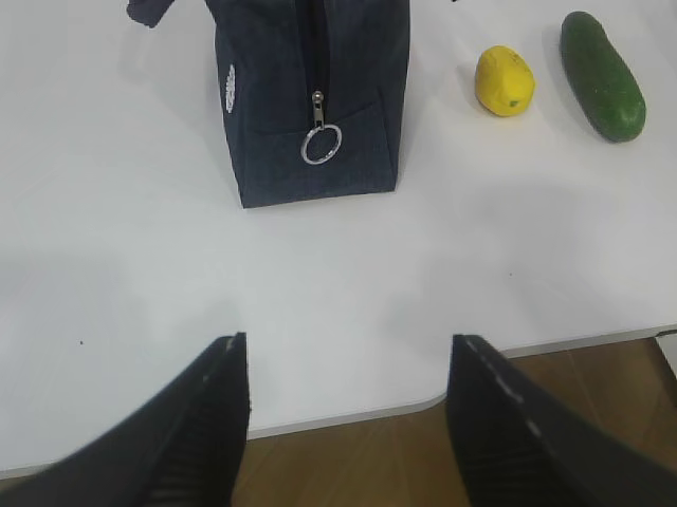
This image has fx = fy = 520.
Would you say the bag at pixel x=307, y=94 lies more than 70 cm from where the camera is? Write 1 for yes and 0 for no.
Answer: 0
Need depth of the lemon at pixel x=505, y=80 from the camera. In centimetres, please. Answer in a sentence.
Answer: In camera coordinates, the lemon at pixel x=505, y=80 has a depth of 46.6 cm.
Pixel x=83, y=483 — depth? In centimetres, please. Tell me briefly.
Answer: Pixel x=83, y=483 is at a depth of 6.5 cm.
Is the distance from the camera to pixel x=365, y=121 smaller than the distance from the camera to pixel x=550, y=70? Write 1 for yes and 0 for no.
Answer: 1
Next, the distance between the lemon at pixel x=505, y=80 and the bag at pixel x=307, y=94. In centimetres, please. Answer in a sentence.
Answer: The segment joining the lemon at pixel x=505, y=80 and the bag at pixel x=307, y=94 has a length of 20.4 cm.
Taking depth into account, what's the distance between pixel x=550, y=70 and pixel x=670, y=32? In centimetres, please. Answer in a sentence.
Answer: A straight line from pixel x=550, y=70 to pixel x=670, y=32 would be 14.9 cm long.
